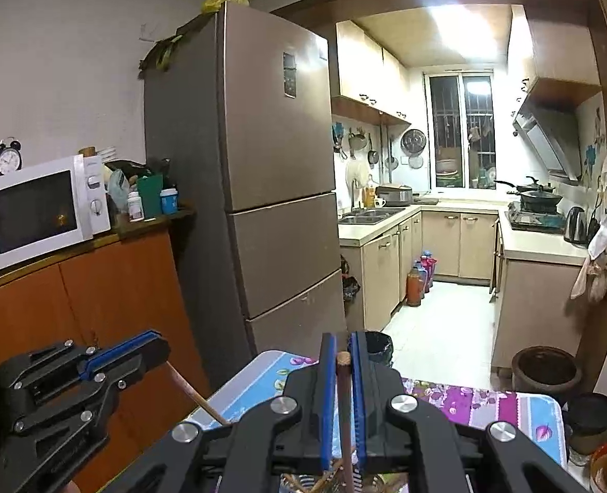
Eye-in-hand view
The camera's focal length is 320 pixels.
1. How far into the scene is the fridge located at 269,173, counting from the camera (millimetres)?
Estimated at 1022 mm.
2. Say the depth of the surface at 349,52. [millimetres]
Looks like 1879 mm.
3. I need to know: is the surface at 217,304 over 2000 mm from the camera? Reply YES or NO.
NO
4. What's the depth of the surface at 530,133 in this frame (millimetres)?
The surface at 530,133 sits about 1937 mm away.
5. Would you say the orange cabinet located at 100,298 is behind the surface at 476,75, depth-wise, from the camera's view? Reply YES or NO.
NO
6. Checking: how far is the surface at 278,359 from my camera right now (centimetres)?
About 81.3 cm from the camera.
